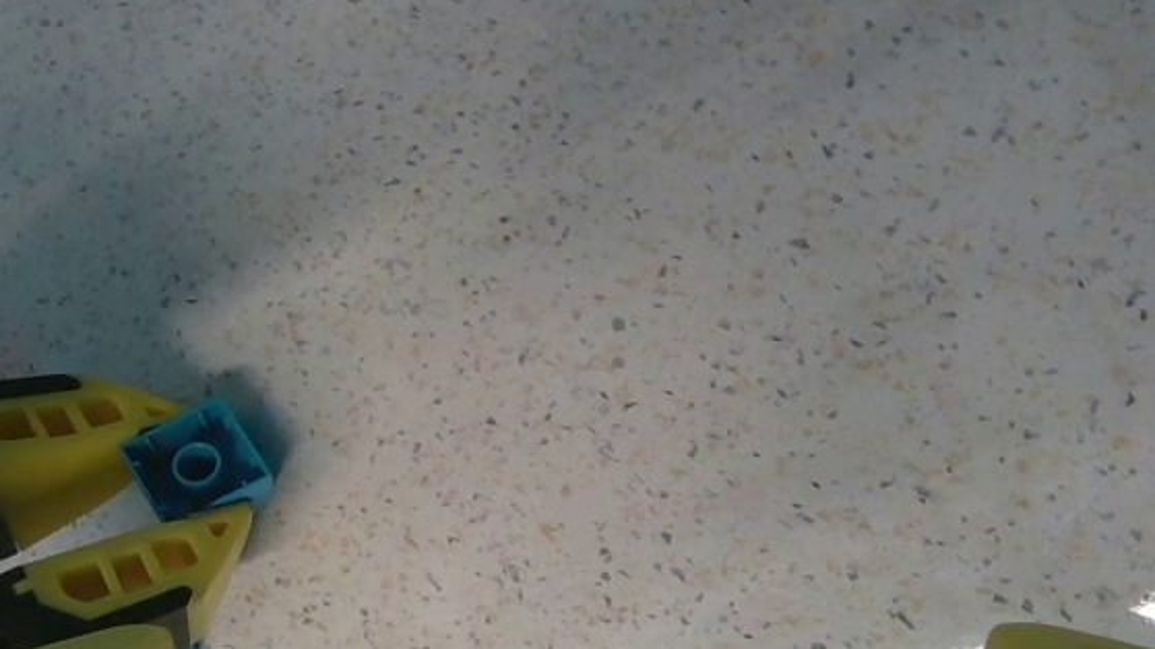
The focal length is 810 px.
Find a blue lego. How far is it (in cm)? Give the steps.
Position in the image: (197, 461)
Edge pixels: (148, 497), (253, 445)
Apparent size = √((253 − 148)² + (497 − 445)²) = 117 px
True size ≈ 3.4 cm
Depth = focal length × true size / apparent size = 810 × 3.4 / 117 = 23.5 cm
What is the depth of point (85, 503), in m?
0.24
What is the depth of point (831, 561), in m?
0.20
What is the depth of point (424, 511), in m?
0.24
